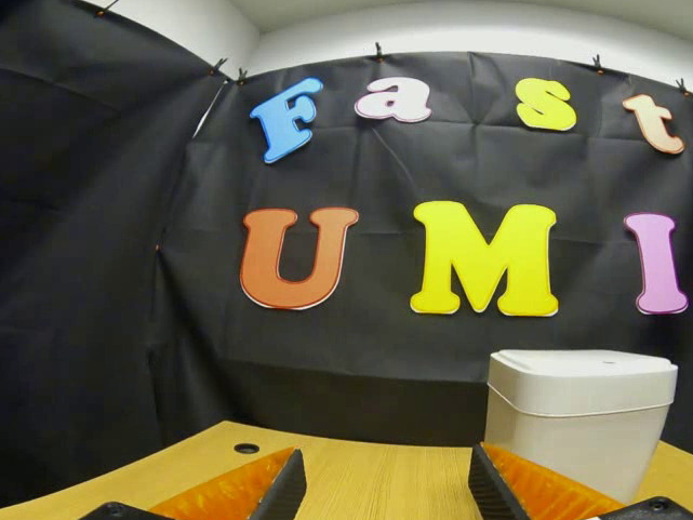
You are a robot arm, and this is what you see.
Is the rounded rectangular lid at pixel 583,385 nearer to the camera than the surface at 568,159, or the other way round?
The rounded rectangular lid at pixel 583,385.

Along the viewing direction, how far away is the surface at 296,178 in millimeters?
901 mm.

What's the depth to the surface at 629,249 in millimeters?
644 mm.

